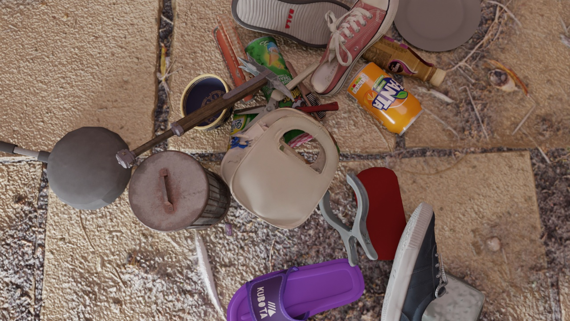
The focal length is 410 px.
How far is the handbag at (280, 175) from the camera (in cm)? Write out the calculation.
Edges: (310, 116), (250, 212)
True size ≈ 20.7 cm
Apparent size = √((310 − 250)² + (212 − 116)²) = 113 px
Depth = focal length × true size / apparent size = 410 × 20.7 / 113 = 75.1 cm
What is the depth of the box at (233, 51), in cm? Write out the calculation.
Edges: (217, 15), (245, 81)
True size ≈ 14.7 cm
Apparent size = √((245 − 217)² + (81 − 15)²) = 72 px
Depth = focal length × true size / apparent size = 410 × 14.7 / 72 = 83.7 cm
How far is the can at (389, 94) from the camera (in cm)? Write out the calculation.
Edges: (356, 73), (412, 123)
True size ≈ 14.6 cm
Apparent size = √((412 − 356)² + (123 − 73)²) = 75 px
Depth = focal length × true size / apparent size = 410 × 14.6 / 75 = 79.8 cm
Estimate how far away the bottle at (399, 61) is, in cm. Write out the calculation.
Edges: (371, 45), (442, 80)
True size ≈ 15.8 cm
Apparent size = √((442 − 371)² + (80 − 45)²) = 79 px
Depth = focal length × true size / apparent size = 410 × 15.8 / 79 = 82.0 cm
